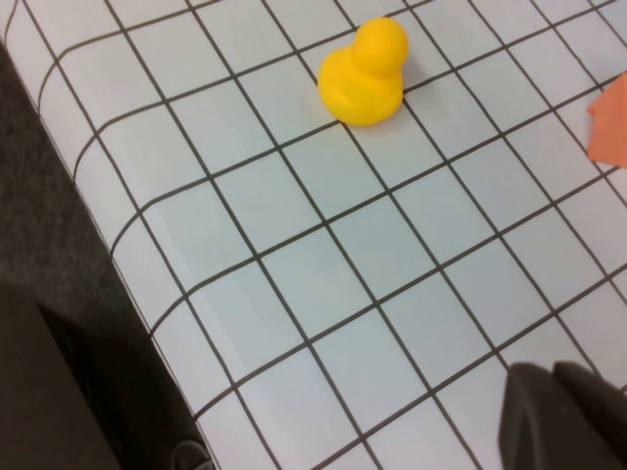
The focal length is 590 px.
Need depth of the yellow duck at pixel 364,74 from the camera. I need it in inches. Roughly 12.0 inches
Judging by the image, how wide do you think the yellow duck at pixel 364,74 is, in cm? Roughly 4.5 centimeters
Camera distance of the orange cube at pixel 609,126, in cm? Roughly 31.1 centimeters
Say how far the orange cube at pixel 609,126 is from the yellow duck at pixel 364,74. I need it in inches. Roughly 5.1 inches
